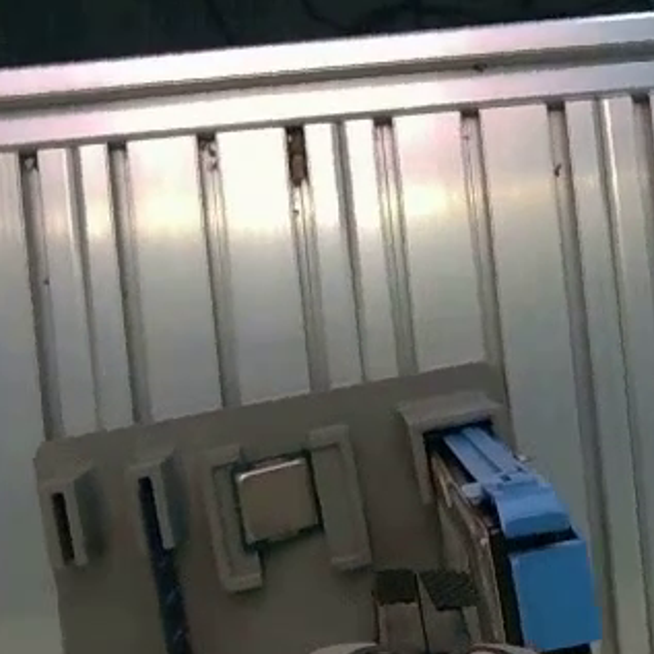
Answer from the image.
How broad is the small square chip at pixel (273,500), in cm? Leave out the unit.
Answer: 3.1
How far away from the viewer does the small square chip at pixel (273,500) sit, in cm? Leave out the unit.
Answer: 34.8
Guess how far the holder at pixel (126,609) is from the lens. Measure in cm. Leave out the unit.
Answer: 35.4
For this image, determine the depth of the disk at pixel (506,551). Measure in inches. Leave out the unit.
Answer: 8.3
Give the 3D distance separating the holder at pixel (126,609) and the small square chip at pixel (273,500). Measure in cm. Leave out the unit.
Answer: 8.2
